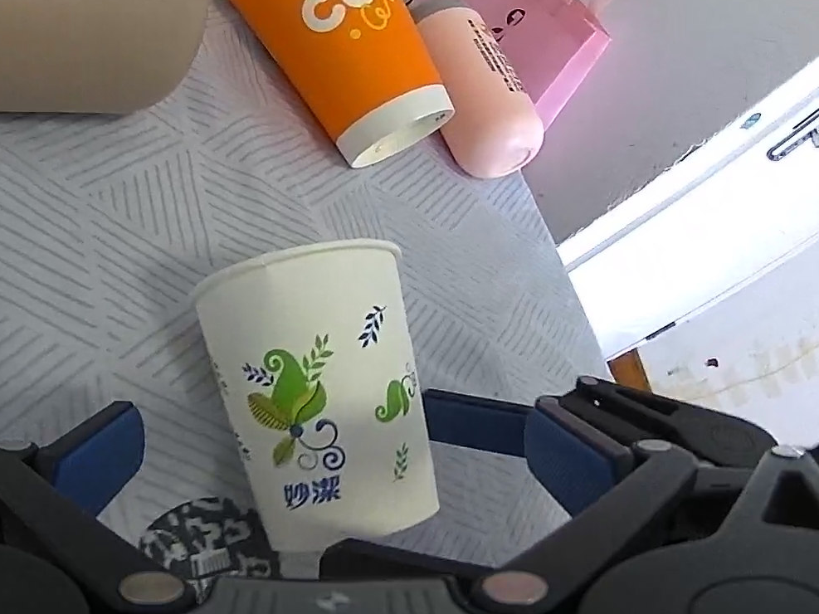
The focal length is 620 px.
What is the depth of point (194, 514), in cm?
17.3
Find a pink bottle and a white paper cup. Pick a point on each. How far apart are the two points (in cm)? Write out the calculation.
Pink bottle: pixel (494, 132), depth ≈ 34.7 cm
White paper cup: pixel (304, 330), depth ≈ 16.0 cm
Difference in the image plane ≈ 13.9 cm
Depth difference = 34.7 - 16.0 = 18.7 cm
Straight-line distance = sqrt(difference in the image plane^2 + depth difference^2) = sqrt(13.9^2 + 18.7^2) = 23.3 cm
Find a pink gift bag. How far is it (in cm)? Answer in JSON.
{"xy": [553, 38], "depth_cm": 79.6}
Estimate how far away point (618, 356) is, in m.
1.765
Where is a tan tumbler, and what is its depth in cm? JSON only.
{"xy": [28, 4], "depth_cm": 15.2}
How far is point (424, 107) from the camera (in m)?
0.273
